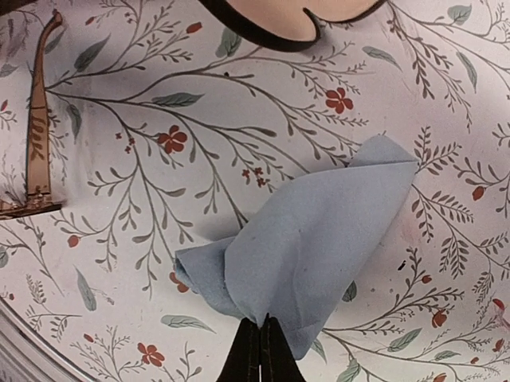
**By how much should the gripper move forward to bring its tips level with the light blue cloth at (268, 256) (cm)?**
2.3 cm.

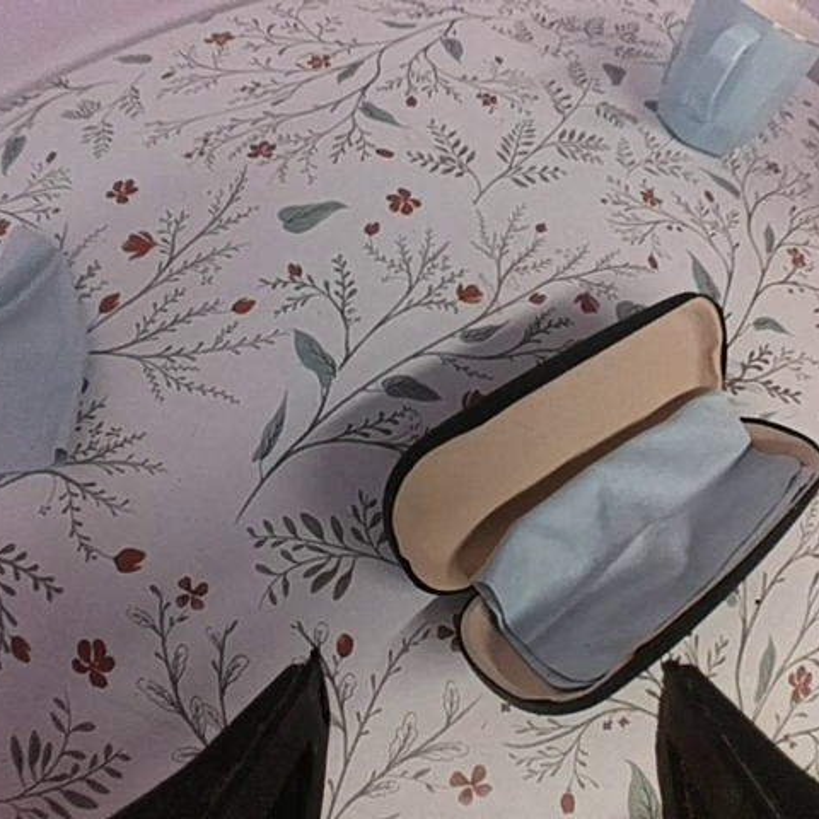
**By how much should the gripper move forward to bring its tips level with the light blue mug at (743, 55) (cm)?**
25.7 cm.

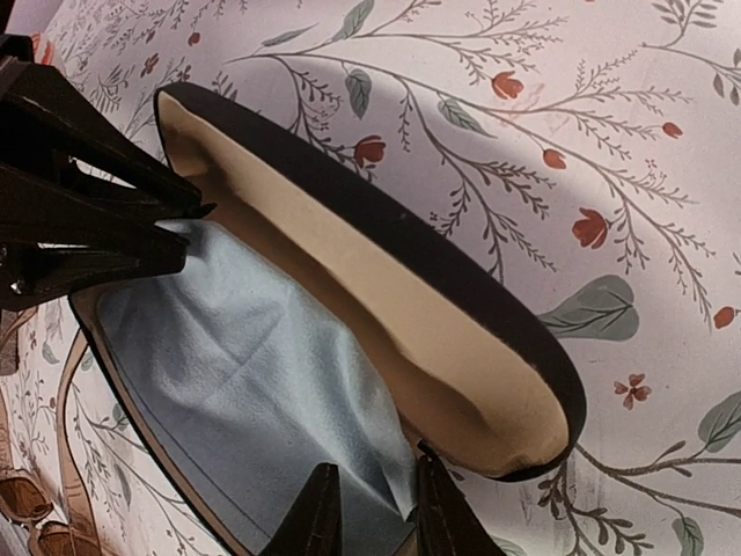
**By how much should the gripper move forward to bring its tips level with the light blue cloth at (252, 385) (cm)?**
2.2 cm.

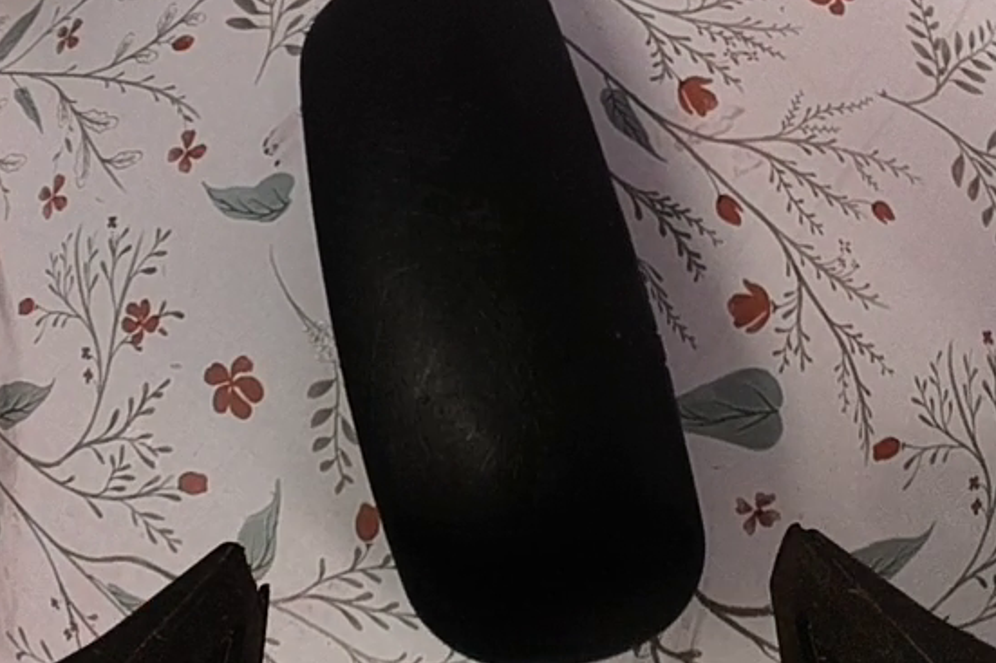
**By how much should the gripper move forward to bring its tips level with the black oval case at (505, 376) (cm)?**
2.5 cm.

